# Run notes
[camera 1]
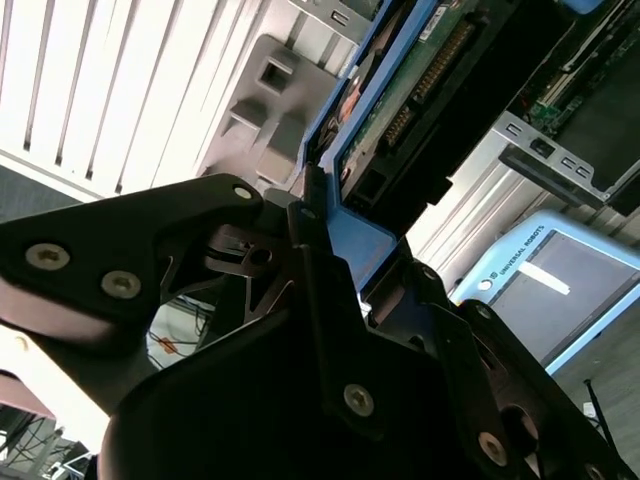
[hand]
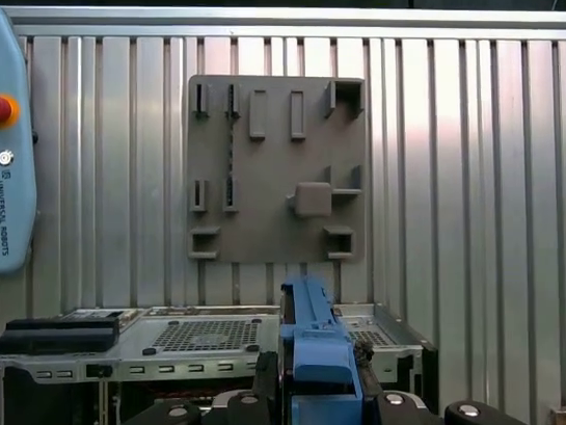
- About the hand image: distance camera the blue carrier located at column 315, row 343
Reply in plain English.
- Roughly 13.2cm.
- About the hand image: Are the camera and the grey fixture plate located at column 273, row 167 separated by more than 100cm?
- No
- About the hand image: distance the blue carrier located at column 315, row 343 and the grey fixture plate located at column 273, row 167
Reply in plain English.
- ~35.7cm
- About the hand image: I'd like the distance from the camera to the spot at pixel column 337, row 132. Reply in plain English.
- About 47.9cm.
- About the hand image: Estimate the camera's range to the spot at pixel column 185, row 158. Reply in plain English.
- The depth is 48.0cm.
